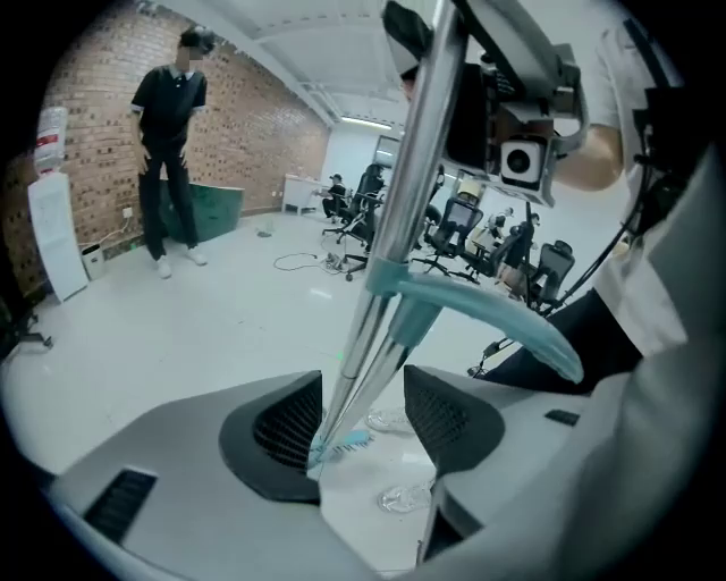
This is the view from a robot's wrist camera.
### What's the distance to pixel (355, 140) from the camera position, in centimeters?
Its depth is about 339.4 cm.

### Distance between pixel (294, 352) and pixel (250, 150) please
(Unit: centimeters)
Around 271.3 cm, point to point.

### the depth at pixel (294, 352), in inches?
That's 27.8 in.

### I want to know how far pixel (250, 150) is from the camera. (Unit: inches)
Around 66.3 in.

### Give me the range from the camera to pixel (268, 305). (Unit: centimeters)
Depth: 89.3 cm.

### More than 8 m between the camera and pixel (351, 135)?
No

